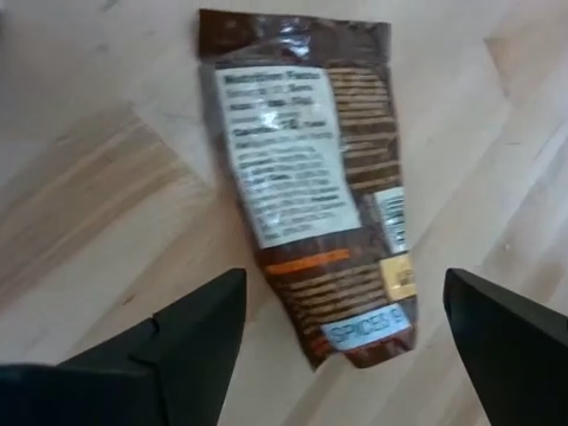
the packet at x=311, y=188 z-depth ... 13.5 cm
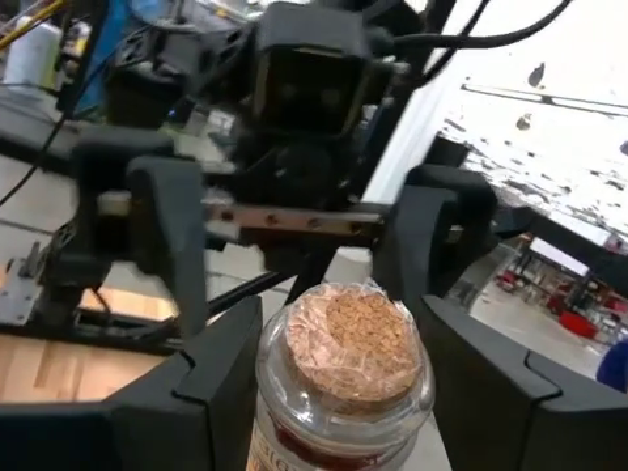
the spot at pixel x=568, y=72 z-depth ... 387.7 cm
